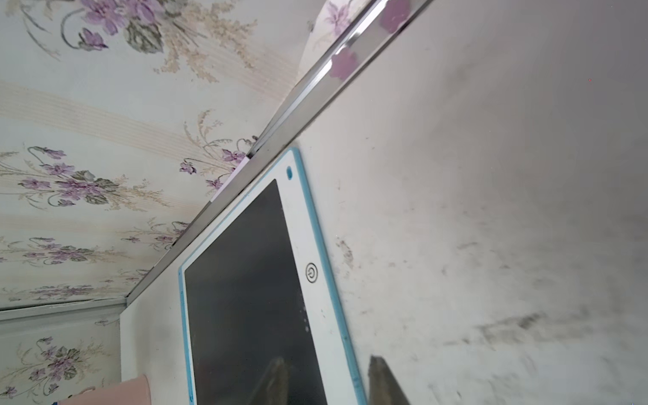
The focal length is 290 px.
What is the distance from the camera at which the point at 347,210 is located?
0.190 meters

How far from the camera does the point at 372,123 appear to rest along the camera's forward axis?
18.1 cm

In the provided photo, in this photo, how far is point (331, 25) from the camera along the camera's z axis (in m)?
0.217

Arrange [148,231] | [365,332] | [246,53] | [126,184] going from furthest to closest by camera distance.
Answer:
[148,231], [126,184], [246,53], [365,332]

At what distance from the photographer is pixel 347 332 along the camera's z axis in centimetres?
18.3

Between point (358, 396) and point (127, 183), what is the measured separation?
34.3 centimetres

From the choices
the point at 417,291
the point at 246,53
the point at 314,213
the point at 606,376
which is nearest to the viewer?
the point at 606,376

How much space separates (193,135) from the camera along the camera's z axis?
0.303 meters

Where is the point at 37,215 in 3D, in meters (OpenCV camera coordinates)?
(-0.368, 0.016, 0.365)

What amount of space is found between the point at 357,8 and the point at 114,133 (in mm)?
251

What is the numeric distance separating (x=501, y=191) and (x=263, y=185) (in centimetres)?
19.3

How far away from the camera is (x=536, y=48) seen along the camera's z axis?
12.2 centimetres

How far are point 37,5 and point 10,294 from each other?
2.015ft

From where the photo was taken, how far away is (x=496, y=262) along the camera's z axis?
0.415ft

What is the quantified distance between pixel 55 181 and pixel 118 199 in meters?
0.065

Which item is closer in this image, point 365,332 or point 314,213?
point 365,332

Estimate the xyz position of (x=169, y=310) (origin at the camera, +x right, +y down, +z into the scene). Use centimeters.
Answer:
(-24.0, 15.8, 44.1)

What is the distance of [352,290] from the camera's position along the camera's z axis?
183mm

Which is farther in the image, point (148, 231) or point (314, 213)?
point (148, 231)

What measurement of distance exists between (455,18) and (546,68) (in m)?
0.052

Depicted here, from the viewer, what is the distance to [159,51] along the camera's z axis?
0.220 metres

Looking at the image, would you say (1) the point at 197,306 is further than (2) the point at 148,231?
No

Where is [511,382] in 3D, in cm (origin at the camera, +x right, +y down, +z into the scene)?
(7.8, 7.0, 11.9)
